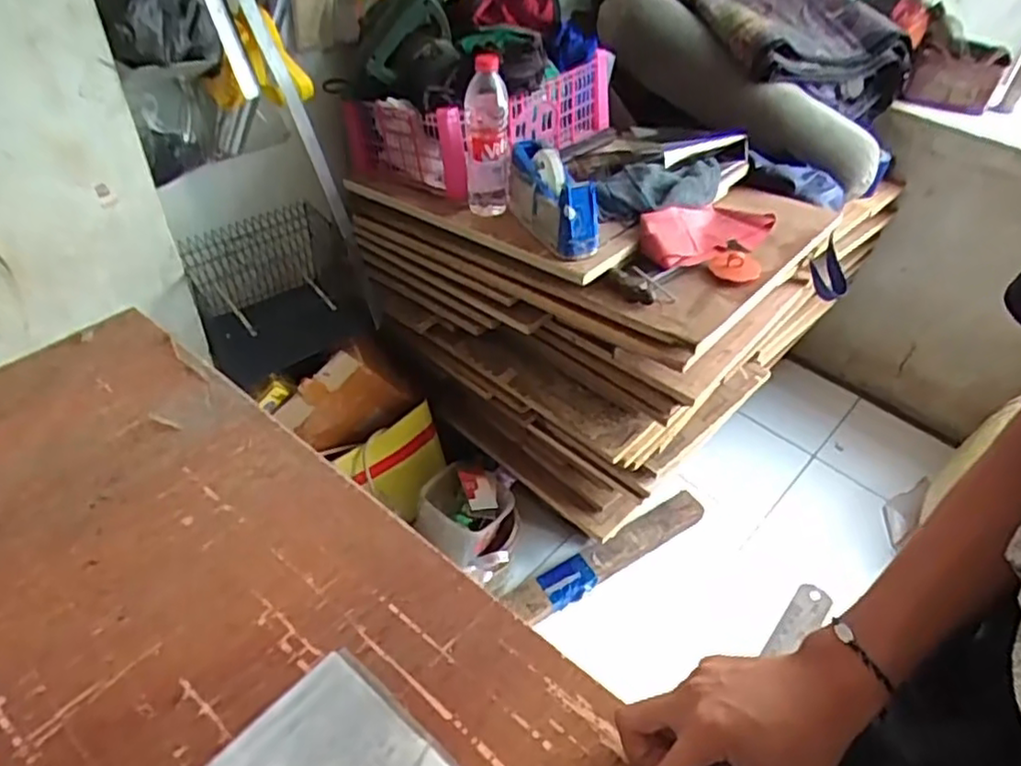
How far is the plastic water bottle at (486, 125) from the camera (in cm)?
104.0
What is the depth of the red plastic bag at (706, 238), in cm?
104.6
